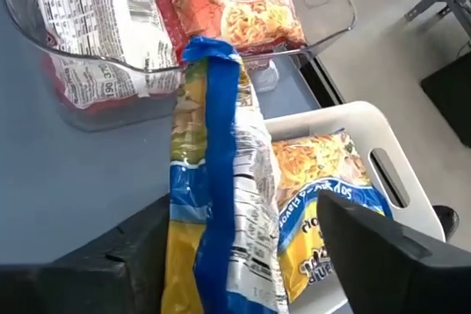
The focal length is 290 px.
**Question:** tool tip to the packet seen at <223, 232>, distance please
Report lengths in centimeters.
**Answer:** That's about 3.2 cm.

